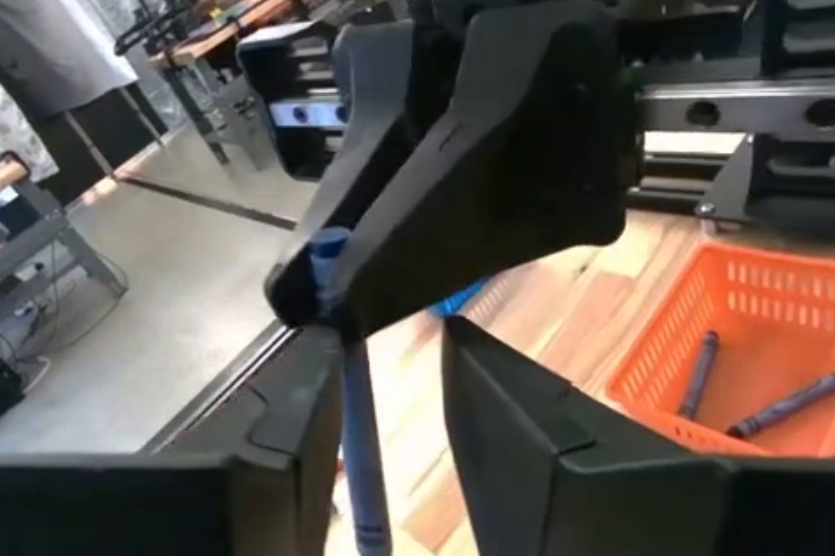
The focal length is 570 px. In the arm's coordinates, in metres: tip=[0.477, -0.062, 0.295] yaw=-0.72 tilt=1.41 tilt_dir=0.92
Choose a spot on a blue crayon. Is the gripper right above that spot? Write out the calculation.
Blue crayon: at (792, 401)
Spot straight below the gripper: (397, 345)
Offset right in the picture ≈ 0.169 m
Offset up in the picture ≈ 0.168 m (as if seen from straight overhead; perspective puts the point's pixel below the landing spot)
Picture right, in the arm's axes = (cos(yaw), sin(yaw)) = (cos(-0.72), sin(-0.72)) = (0.752, -0.659)
Picture up, in the arm's axes = (-sin(yaw), cos(yaw)) = (0.659, 0.752)
Move = offset right × picture right + offset up × picture up = 0.169 × (0.752, -0.659) + 0.168 × (0.659, 0.752) = (0.238, 0.015) m
Goal = tip + move = (0.477, -0.062) + (0.238, 0.015) = (0.715, -0.047) m
Length of the move = √(0.238² + 0.015²) = 0.238 m
Lined up (within 0.02 m)? 0.238 ≥ 0.02, so no
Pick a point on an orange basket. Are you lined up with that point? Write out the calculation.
Orange basket: at (797, 311)
Spot straight below the gripper: (397, 345)
Offset right in the picture ≈ 0.208 m
Offset up in the picture ≈ 0.225 m
Picture right, in the arm's axes = (cos(yaw), sin(yaw)) = (cos(-0.72), sin(-0.72)) = (0.752, -0.659)
Picture up, in the arm's axes = (-sin(yaw), cos(yaw)) = (0.659, 0.752)
Move = offset right × picture right + offset up × picture up = 0.208 × (0.752, -0.659) + 0.225 × (0.659, 0.752) = (0.305, 0.032) m
Goal = tip + move = (0.477, -0.062) + (0.305, 0.032) = (0.782, -0.030) m
Length of the move = √(0.305² + 0.032²) = 0.307 m
Lined up (within 0.02 m)? 0.307 ≥ 0.02, so no
